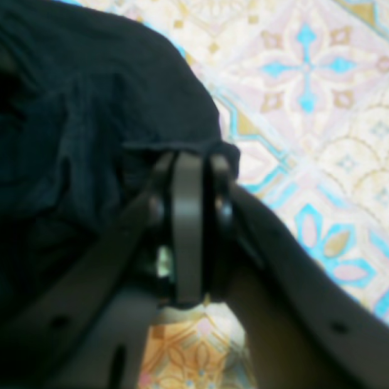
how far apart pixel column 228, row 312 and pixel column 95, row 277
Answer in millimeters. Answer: 139 millimeters.
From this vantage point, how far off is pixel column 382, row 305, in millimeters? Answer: 181 millimeters.
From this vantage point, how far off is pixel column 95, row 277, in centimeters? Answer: 6.9 centimeters.
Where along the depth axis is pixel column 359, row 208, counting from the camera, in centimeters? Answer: 19.5 centimeters.
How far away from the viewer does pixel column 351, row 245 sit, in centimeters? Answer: 19.1 centimeters.
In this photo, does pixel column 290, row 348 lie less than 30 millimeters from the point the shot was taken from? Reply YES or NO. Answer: NO.
